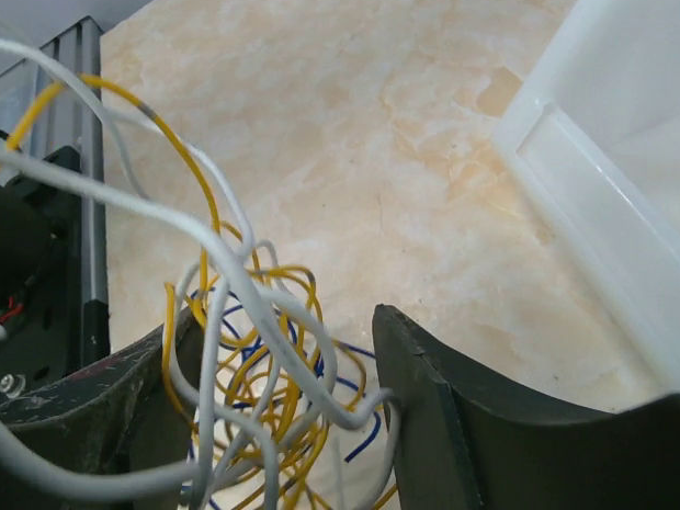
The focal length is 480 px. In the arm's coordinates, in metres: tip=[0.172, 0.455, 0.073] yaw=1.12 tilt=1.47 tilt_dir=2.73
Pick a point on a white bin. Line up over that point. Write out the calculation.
White bin: at (632, 136)
Spot straight below the gripper: (350, 374)
Gap right in the image ≈ 0.127 m
Gap up in the image ≈ 0.076 m
Image right, in the arm's axes = (cos(yaw), sin(yaw)) = (cos(1.12), sin(1.12)) = (0.436, 0.900)
Image up, in the arm's axes = (-sin(yaw), cos(yaw)) = (-0.900, 0.436)
Move = gap right · image right + gap up · image up = 0.127 · (0.436, 0.900) + 0.076 · (-0.900, 0.436) = (-0.013, 0.147) m
Goal = tip + move = (0.172, 0.455) + (-0.013, 0.147) = (0.159, 0.602) m
Length of the move = √((-0.013)² + 0.147²) = 0.148 m
Lined up to begin with (within 0.02 m)? 0.148 ≥ 0.02, so no
